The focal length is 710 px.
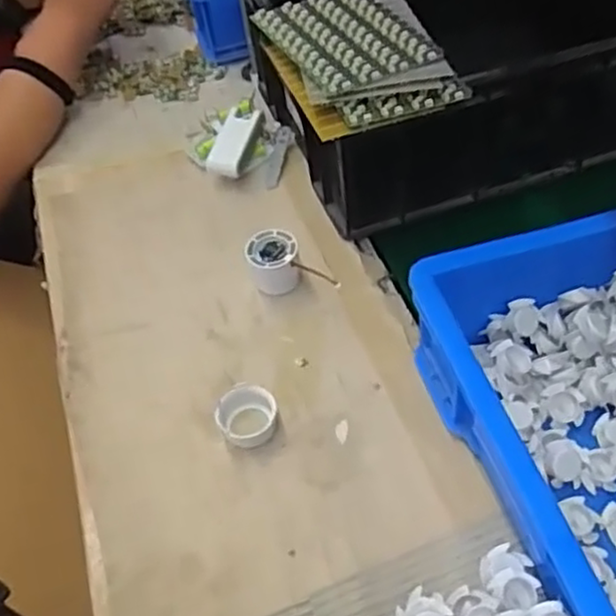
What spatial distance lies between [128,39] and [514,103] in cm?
63.6

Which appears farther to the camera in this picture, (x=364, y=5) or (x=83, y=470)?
(x=364, y=5)

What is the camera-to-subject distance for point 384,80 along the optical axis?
0.631 metres

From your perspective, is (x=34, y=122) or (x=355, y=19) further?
(x=34, y=122)

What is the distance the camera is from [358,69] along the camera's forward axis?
63.9 cm

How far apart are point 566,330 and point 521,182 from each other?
0.838 feet

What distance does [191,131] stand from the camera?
36.76 inches

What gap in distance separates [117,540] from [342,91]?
42.6 centimetres

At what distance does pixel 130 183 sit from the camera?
2.890 feet

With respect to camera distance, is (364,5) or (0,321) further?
(0,321)

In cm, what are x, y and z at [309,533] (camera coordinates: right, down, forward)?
(0.1, 18.7, 58.4)

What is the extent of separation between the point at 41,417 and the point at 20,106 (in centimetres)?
44.5

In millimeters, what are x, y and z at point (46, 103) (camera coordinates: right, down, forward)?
(-329, -257, 929)

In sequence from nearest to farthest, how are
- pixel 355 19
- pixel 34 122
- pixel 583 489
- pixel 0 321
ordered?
pixel 583 489 < pixel 355 19 < pixel 34 122 < pixel 0 321

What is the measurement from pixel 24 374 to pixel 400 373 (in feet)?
2.085

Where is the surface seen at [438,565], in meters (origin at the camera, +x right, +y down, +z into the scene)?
(0.104, 0.206, 0.555)

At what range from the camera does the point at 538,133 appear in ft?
2.560

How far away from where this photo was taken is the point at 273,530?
0.586 meters

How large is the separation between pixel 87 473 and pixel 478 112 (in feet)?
1.683

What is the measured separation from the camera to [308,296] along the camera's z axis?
0.744 m

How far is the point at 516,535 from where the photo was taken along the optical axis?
557 mm

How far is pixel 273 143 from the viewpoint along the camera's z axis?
89.3cm

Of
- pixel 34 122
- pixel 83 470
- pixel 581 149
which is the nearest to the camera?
pixel 83 470
